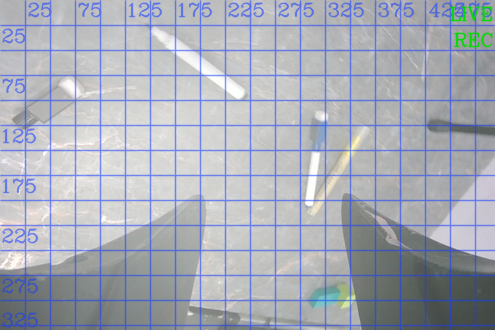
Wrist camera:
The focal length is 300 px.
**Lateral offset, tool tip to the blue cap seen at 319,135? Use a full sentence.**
The sideways correction needed to align the end effector with the blue cap seen at 319,135 is 4.6 cm to the right.

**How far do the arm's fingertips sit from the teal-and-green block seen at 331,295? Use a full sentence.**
The distance separating the teal-and-green block seen at 331,295 from the fingertips is 36.6 cm.

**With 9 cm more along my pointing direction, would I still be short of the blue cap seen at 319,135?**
yes

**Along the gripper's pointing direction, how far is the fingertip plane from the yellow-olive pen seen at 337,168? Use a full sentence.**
Looking down the gripper's axis, the fingertips are behind the yellow-olive pen seen at 337,168 by 13.1 cm.

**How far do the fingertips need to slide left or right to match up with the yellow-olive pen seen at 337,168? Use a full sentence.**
Lining my fingers up with the yellow-olive pen seen at 337,168 takes a sideways move of 7.3 cm to the right.

